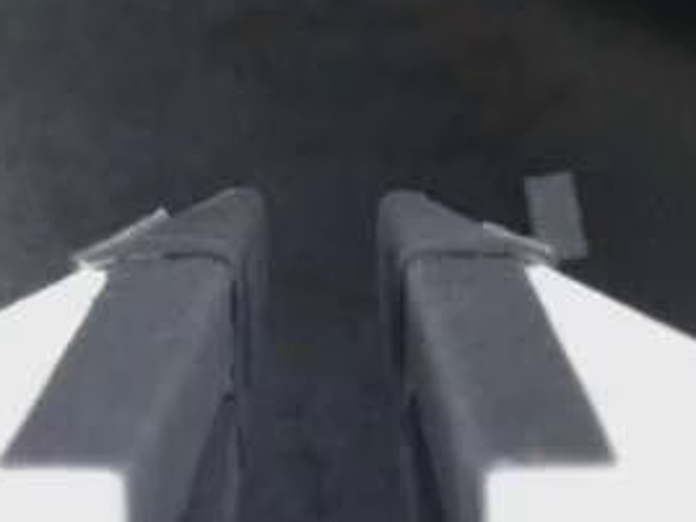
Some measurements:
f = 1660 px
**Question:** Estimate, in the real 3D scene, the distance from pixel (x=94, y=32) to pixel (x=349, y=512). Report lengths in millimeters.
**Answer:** 117

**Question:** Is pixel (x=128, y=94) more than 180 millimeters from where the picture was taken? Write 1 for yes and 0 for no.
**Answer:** 1

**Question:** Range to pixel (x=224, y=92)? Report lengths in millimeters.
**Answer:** 353

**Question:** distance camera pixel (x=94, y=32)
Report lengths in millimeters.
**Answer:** 357

